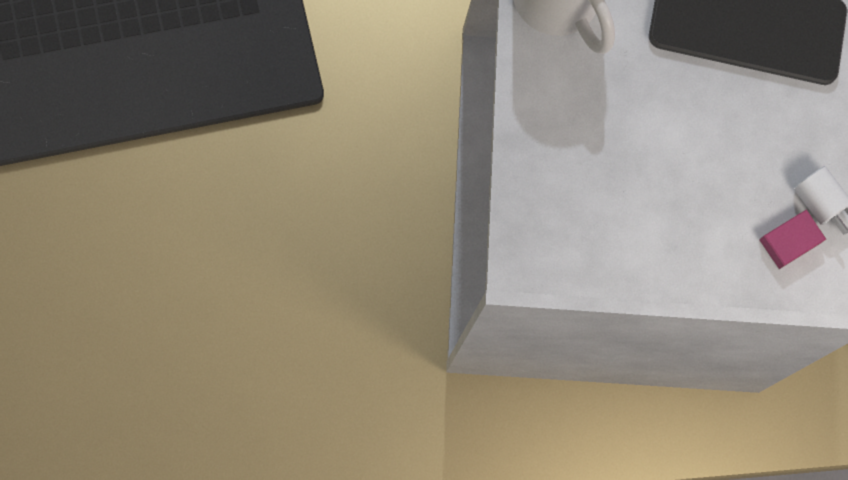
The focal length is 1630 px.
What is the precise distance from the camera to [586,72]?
1267mm

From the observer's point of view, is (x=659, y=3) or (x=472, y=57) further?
(x=472, y=57)

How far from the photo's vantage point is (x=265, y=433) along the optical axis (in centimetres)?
147.5

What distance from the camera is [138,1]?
1553 mm

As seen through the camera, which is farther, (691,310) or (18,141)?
(18,141)

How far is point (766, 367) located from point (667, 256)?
22.0 cm

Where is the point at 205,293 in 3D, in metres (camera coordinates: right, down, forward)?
(-0.201, 0.049, 1.502)

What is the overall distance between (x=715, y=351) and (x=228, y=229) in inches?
18.41

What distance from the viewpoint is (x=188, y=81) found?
5.048 feet

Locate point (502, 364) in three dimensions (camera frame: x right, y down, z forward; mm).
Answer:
(70, 110, 1449)

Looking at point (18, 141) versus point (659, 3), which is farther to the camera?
point (18, 141)

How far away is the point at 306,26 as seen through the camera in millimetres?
1562

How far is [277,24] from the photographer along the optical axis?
1560 millimetres

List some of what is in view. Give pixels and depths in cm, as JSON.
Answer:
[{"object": "mug", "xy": [570, 19], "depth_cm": 124.1}]

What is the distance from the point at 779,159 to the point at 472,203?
0.36 m

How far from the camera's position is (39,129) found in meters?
1.51

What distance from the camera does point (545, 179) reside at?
1.24 m

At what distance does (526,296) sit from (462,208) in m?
0.33
